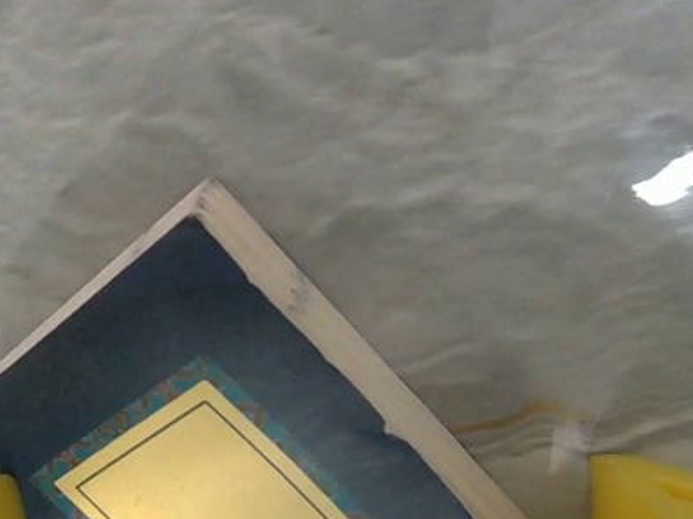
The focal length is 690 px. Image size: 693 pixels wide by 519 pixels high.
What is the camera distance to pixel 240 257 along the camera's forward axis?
7.8cm

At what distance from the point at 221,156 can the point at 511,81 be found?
0.111ft

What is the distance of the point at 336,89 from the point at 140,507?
0.195 ft

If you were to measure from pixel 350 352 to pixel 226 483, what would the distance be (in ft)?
0.08

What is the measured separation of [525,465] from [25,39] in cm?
8.3

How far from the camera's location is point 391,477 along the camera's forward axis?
0.09 metres

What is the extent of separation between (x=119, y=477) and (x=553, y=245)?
2.44 inches

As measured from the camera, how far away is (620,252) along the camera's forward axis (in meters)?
0.08

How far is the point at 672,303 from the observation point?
0.282 ft

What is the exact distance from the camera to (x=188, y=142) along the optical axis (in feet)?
0.26

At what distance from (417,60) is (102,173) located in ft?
0.13

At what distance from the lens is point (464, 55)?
0.247ft

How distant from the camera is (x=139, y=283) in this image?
7.8cm

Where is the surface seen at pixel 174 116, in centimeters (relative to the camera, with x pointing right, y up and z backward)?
(-2.0, 1.7, -7.8)

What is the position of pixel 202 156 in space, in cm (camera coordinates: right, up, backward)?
(-1.7, 1.2, -7.9)

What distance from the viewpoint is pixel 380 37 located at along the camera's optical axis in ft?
0.24

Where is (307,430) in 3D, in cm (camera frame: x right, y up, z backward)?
(-0.5, -2.1, -8.4)

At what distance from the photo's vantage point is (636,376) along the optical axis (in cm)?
9.0
